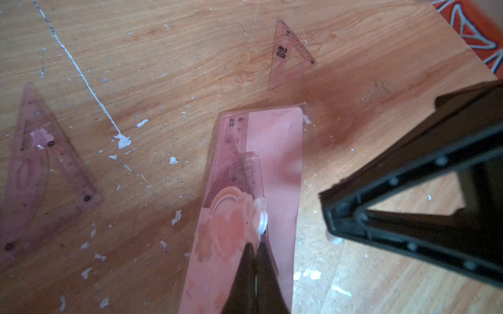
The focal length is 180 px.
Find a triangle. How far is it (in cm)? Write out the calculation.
Pixel: (287, 43)
Opposite edges: (272, 54), (314, 59)
Apparent span = √((314 - 272)² + (59 - 54)²) = 42 px
True span ≈ 5.5 cm
Depth = focal length × true span / apparent span = 180 × 5.5 / 42 = 23.6 cm
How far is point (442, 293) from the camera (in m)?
0.17
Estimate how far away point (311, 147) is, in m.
0.19
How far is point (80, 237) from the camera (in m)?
0.13
